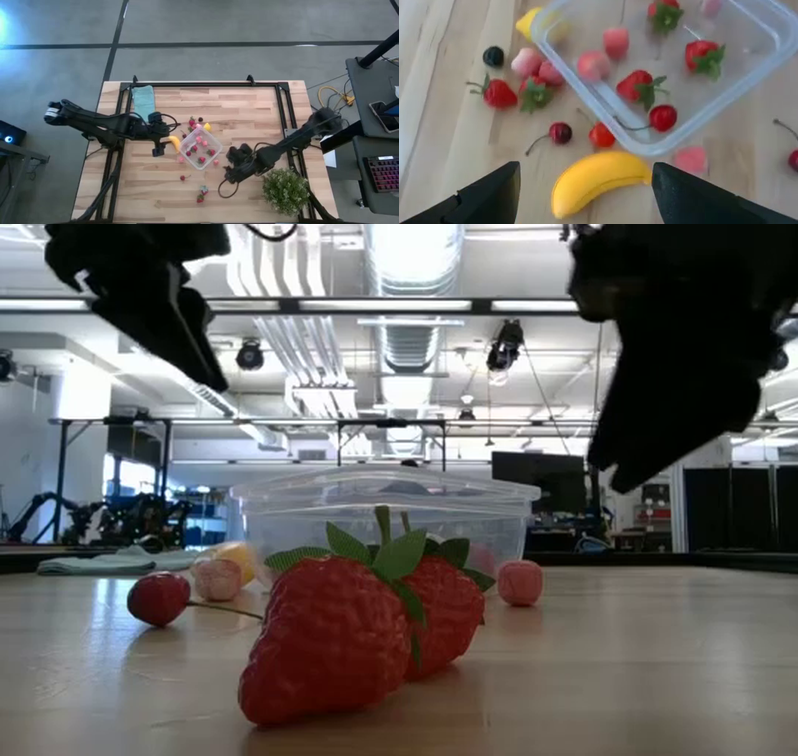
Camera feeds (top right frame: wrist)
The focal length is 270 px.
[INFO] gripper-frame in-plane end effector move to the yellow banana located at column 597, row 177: right 2 cm, down 6 cm
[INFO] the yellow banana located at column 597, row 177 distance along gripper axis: 10 cm
